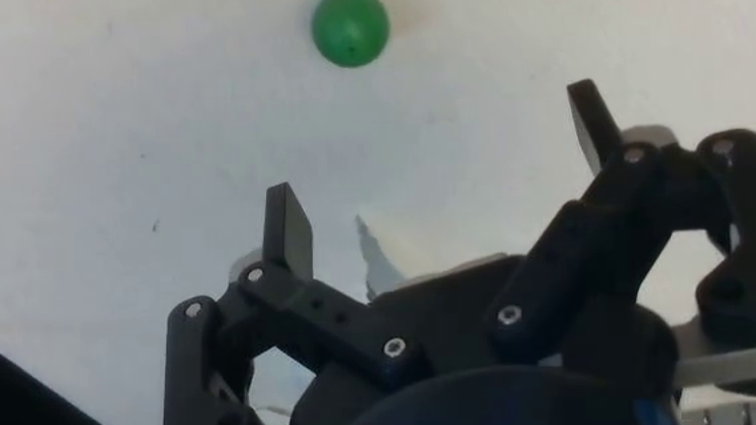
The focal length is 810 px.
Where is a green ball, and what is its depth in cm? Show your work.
Location: (352, 19)
Edge pixels: (316, 44), (385, 10)
Size in pixels = sqrt((385 - 316)**2 + (44 - 10)**2) = 77 px
True size ~ 4.3 cm
Distance = focal length * true size / size in pixels = 810 * 4.3 / 77 = 45.2 cm
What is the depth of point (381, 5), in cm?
45.1
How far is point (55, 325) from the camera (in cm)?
71.6
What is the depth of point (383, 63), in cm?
50.5
